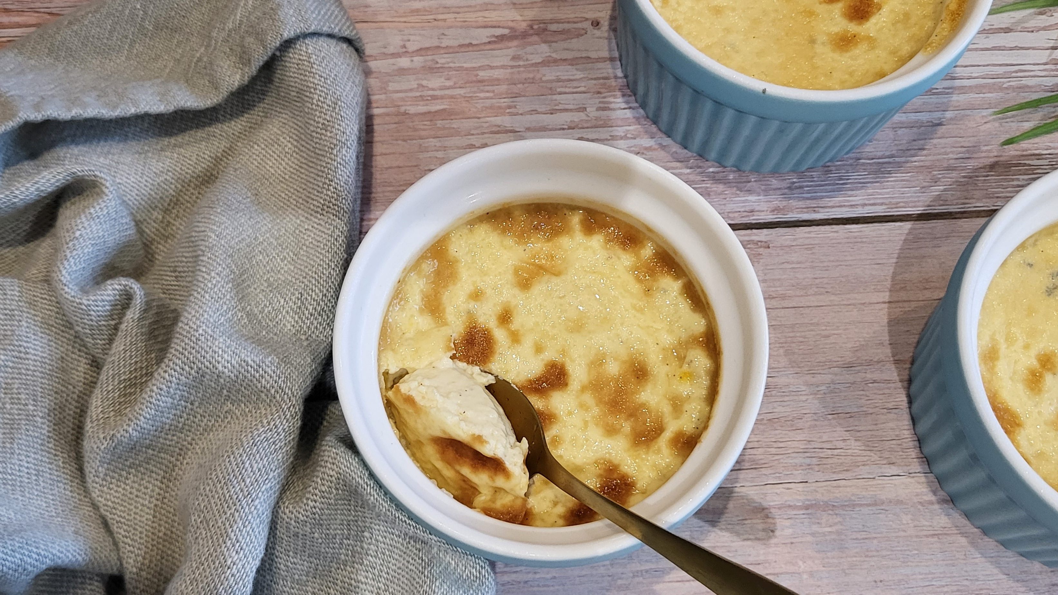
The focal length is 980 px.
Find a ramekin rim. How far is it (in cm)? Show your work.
Position in the image: (673, 509)
Endpoints: (337, 373), (765, 367)
Size in the image = √((765 - 337)² + (373 - 367)²) = 428 px
Real size ≈ 8.7 cm
Distance = focal length × real size / size in the image = 980 × 8.7 / 428 = 19.9 cm
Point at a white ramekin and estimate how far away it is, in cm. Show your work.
Position in the image: (582, 187)
Endpoints: (338, 381), (753, 279)
Size in the image = √((753 - 338)² + (381 - 279)²) = 427 px
Real size ≈ 9.3 cm
Distance = focal length × real size / size in the image = 980 × 9.3 / 427 = 21.3 cm
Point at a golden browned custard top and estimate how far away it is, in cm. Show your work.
Position in the image: (569, 339)
Endpoints: (436, 241), (696, 438)
Size in the image = √((696 - 436)² + (438 - 241)²) = 326 px
Real size ≈ 7.4 cm
Distance = focal length × real size / size in the image = 980 × 7.4 / 326 = 22.2 cm
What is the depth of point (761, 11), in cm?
24.0
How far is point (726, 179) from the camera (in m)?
0.253
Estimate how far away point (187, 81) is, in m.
0.239
